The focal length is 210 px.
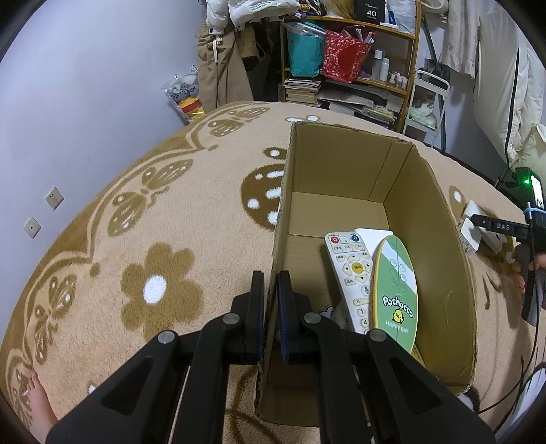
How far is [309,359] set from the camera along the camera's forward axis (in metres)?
0.07

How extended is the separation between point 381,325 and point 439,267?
75mm

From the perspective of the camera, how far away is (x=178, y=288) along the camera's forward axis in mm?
207

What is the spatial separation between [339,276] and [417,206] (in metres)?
0.12

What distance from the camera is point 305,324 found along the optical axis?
7.6 centimetres

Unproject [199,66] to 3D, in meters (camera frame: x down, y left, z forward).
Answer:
(-0.870, 0.392, 0.881)

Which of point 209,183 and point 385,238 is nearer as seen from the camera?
point 385,238

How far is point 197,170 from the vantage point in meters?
0.34

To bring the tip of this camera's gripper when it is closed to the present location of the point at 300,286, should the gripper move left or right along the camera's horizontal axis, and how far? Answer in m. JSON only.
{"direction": "right", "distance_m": 0.031}

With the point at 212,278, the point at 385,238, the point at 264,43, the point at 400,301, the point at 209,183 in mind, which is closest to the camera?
the point at 400,301

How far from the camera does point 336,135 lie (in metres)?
0.20

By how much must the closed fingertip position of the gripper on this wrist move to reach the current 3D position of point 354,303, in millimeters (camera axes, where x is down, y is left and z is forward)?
(29, -67, 19)

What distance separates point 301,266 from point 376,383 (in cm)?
17.3

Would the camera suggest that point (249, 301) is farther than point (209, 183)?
No

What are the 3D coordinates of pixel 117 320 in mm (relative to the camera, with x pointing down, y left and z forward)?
(115, 179, 180)

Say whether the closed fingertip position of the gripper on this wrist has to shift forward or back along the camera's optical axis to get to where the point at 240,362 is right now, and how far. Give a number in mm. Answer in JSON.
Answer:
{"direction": "back", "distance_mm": 63}

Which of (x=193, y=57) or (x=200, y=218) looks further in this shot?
(x=193, y=57)

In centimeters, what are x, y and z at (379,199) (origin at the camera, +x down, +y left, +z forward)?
(-3.3, -15.3, 26.4)

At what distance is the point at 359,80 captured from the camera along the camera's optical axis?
0.81 m

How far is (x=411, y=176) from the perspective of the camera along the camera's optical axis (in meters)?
0.19

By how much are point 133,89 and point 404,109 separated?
4.673 feet

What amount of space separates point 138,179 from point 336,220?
36.5 centimetres

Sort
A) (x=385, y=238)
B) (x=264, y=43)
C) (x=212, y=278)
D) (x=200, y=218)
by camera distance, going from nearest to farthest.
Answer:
(x=385, y=238)
(x=212, y=278)
(x=200, y=218)
(x=264, y=43)

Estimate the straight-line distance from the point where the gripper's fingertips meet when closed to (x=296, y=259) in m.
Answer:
0.10

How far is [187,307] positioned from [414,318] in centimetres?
21.7

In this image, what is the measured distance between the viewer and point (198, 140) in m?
0.42

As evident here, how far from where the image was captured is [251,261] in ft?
0.74
